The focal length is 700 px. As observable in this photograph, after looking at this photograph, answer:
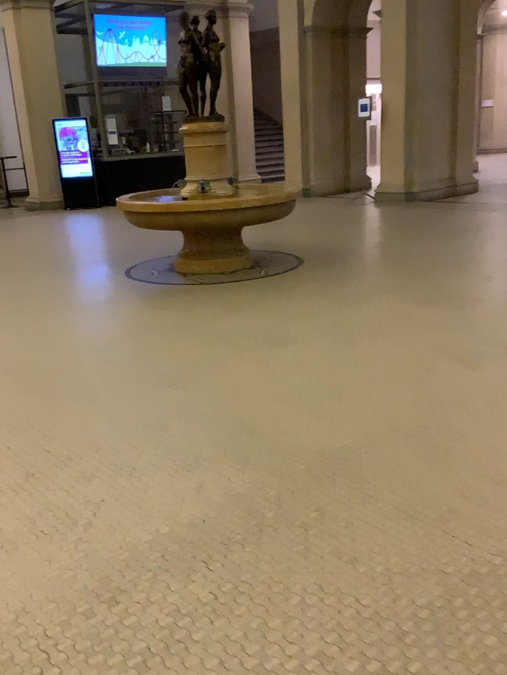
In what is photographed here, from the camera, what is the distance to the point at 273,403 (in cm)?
376

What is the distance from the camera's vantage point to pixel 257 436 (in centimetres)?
337

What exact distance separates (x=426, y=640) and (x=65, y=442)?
2.04 meters

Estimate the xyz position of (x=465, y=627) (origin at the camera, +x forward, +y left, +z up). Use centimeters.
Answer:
(201, -61, -84)

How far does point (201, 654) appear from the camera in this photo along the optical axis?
1965mm

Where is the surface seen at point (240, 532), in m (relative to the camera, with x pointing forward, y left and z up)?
(2.56, 0.05, -0.72)

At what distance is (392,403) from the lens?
3672 millimetres

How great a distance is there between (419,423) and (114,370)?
1967mm

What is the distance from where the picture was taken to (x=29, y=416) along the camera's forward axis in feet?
12.3

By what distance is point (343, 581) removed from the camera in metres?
2.25

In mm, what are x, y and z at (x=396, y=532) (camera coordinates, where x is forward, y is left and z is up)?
(2509, -512, -700)

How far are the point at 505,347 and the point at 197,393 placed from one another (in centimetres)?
196

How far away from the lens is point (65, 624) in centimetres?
211

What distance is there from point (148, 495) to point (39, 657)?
934 mm

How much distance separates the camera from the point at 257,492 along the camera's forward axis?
284 centimetres

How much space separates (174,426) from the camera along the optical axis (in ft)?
11.6
